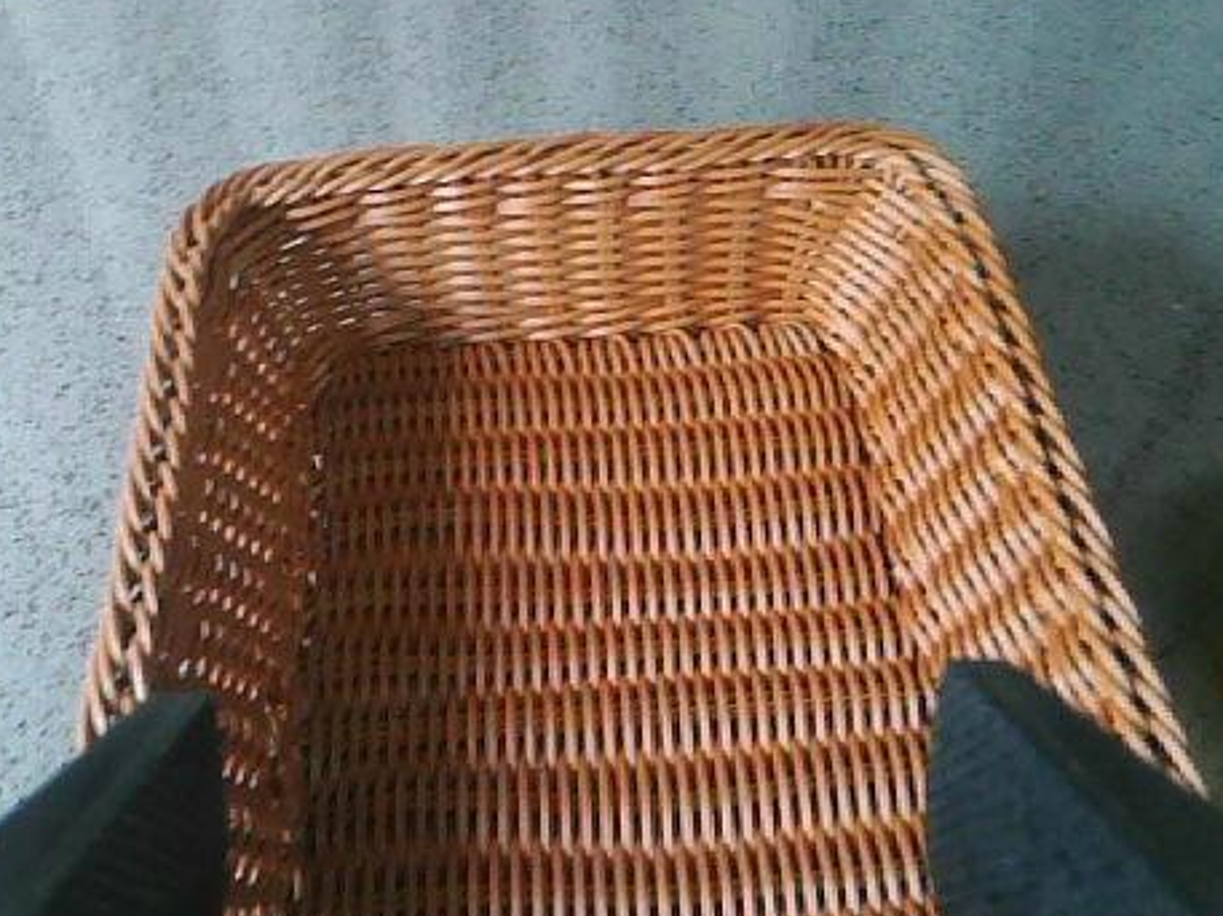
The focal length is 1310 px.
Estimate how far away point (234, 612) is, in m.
0.34
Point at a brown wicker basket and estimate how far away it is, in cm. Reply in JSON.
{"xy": [587, 486], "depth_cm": 40.2}
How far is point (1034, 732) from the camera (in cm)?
9.8
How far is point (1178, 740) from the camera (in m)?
0.29
